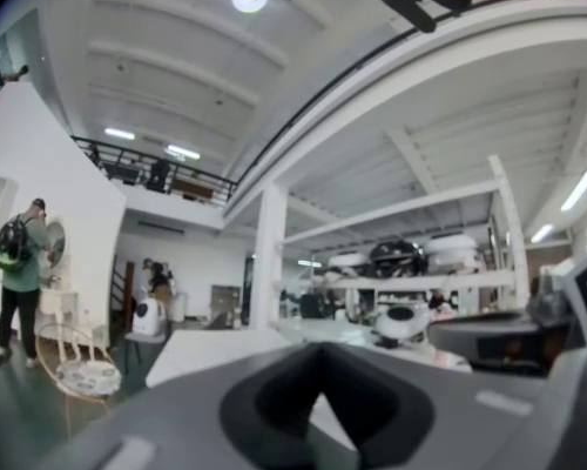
- camera-to-surface at 413,192 distance (feet): 7.8
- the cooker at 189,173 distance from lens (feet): Can't see any cooker
- true distance the surface at 262,308 to the table at 206,348 (feet): 3.4
